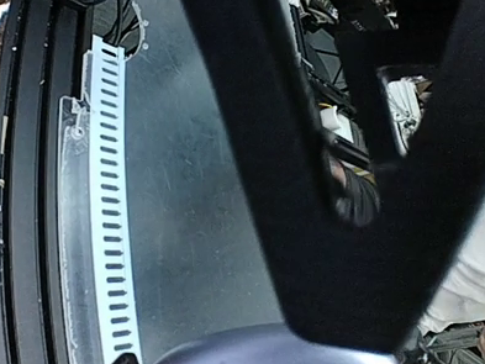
For this image, determine the depth of the spot at pixel (262, 306).
Answer: 0.479 m
Tell me how far into the scene the spot at pixel (107, 76) sits, measured from the camera.
Answer: 0.367 m
Looking at this photo, what's the depth of the spot at pixel (206, 181)?
Answer: 0.453 m
How much farther into the scene does the spot at pixel (69, 239) lie than the spot at pixel (399, 63)?
Answer: 0.178 m
What depth does the camera see the spot at pixel (103, 272) at?
Answer: 0.317 m
Tell me the distance between the camera and the spot at pixel (55, 304).
Answer: 0.277 m
